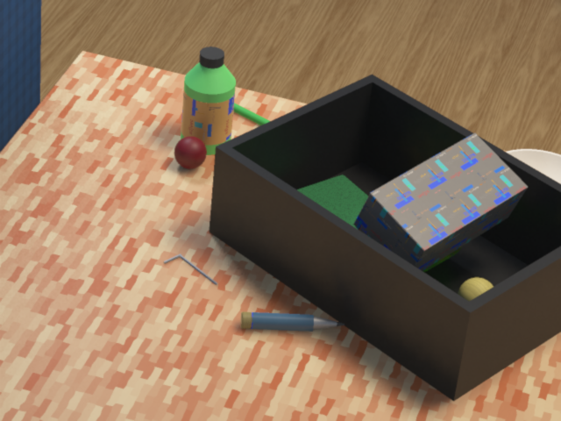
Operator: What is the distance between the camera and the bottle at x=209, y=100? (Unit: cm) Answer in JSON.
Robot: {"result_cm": 222}
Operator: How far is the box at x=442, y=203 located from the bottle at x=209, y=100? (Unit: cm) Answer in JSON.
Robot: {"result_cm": 36}
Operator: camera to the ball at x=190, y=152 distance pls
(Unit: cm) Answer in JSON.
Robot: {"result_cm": 222}
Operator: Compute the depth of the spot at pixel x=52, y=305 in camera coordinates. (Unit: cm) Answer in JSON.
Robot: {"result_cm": 201}
